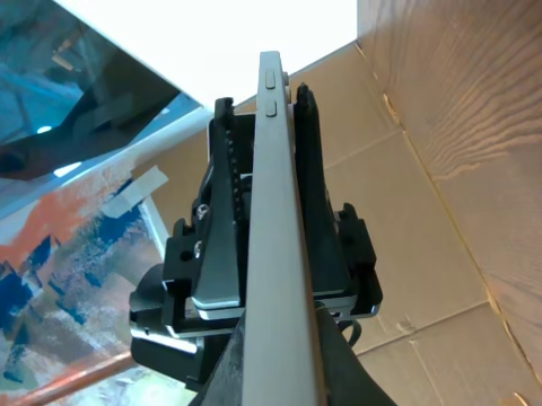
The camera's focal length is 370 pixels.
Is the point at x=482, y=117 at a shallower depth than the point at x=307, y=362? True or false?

false

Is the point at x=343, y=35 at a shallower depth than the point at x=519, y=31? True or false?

false

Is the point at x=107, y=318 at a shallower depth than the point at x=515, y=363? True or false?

false

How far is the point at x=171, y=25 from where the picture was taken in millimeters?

546 mm

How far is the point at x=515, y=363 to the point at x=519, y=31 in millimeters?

703 mm

